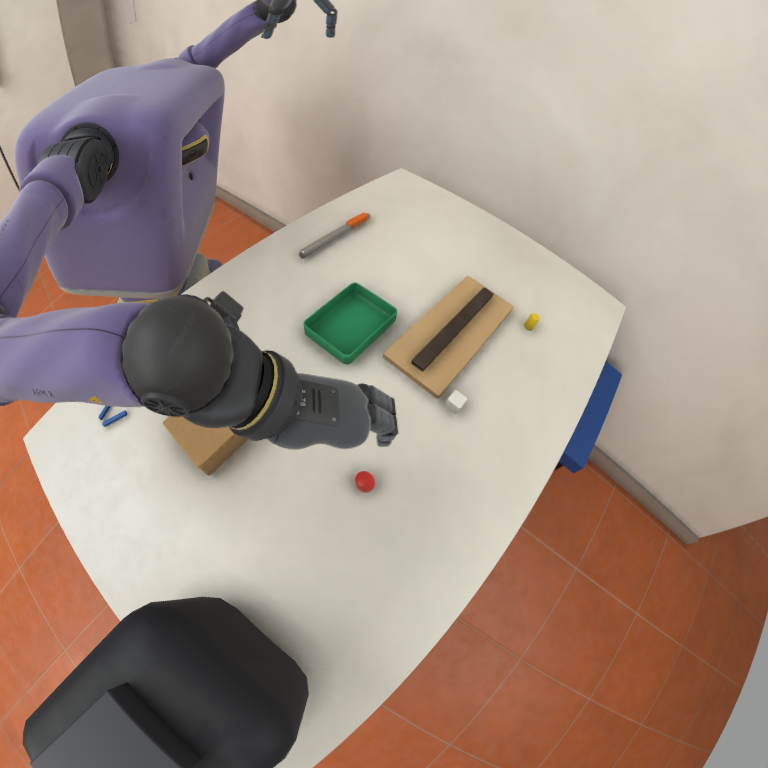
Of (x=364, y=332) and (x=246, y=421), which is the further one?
(x=364, y=332)

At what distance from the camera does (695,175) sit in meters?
0.505

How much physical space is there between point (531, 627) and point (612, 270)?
1.189 metres

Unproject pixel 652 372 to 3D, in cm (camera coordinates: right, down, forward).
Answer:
(83.7, -3.6, 92.6)

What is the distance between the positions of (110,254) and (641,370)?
1422 mm

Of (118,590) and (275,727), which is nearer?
(275,727)

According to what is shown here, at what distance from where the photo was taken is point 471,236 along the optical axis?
2.518ft

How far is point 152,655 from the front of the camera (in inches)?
6.95

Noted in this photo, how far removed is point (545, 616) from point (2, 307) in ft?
5.135

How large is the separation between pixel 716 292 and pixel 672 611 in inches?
53.88

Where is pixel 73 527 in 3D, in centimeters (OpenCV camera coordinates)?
(-46.8, 21.6, 38.0)

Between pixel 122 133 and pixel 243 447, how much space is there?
52.5 centimetres

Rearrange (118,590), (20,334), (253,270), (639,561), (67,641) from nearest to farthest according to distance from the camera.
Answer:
(20,334), (118,590), (253,270), (67,641), (639,561)

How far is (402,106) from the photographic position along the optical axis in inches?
34.84

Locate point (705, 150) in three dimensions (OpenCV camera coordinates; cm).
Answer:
(69.2, -50.3, 44.9)

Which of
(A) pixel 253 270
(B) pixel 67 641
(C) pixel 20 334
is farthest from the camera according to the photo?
(B) pixel 67 641

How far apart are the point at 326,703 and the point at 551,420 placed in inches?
21.10

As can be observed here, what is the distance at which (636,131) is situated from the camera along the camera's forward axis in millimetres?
540

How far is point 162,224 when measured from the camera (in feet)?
1.738

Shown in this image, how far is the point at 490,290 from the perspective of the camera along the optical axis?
2.190ft

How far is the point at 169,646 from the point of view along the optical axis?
0.188m

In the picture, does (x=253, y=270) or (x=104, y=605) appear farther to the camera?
(x=104, y=605)

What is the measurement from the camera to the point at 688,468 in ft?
3.296
